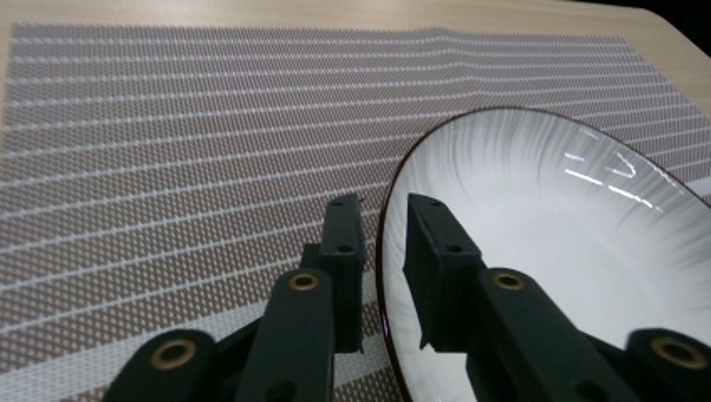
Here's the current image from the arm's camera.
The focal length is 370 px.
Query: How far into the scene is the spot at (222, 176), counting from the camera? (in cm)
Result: Roughly 15.4 cm.
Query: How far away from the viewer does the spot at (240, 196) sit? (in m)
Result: 0.151 m from the camera.
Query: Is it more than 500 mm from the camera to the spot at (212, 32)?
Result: No
